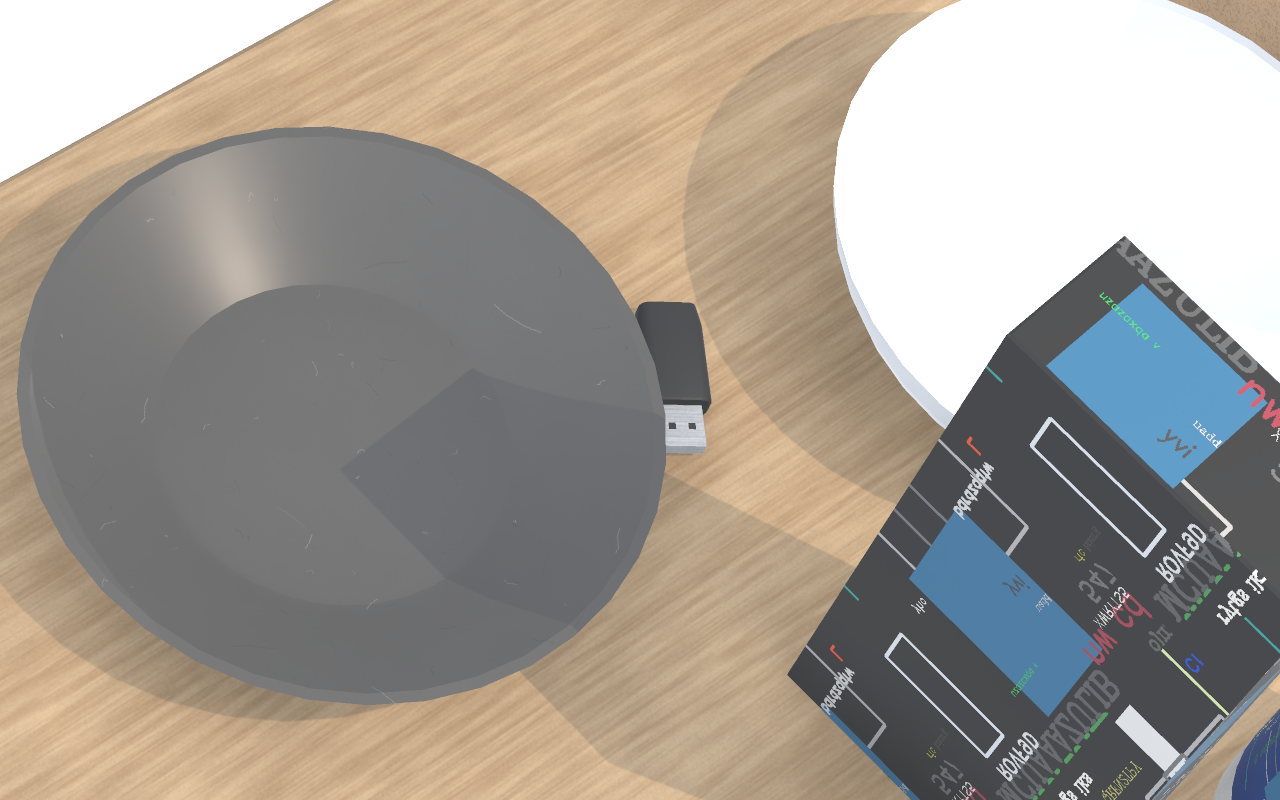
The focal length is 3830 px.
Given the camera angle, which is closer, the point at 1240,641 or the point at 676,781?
the point at 1240,641

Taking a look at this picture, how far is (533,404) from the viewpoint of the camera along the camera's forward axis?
97.4cm

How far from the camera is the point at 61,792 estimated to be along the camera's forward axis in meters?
0.901

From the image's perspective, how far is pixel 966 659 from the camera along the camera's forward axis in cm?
89.8

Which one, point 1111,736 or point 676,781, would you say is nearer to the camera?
point 1111,736

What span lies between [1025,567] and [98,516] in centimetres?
22.5

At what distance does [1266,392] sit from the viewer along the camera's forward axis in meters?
0.823

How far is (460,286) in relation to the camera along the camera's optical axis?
984 millimetres

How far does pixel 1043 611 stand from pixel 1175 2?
280mm

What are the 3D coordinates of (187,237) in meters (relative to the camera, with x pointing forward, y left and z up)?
(0.966, 0.114, 0.041)

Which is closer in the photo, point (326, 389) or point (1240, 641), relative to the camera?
point (1240, 641)

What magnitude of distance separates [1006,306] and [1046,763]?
0.170 meters

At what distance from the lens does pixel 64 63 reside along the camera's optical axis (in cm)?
175.0

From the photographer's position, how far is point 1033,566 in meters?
0.857

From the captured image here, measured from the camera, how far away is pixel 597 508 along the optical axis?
0.954 m

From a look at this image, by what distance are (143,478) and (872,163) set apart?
21.4cm

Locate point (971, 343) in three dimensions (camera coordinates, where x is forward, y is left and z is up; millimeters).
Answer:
(1020, -88, 15)
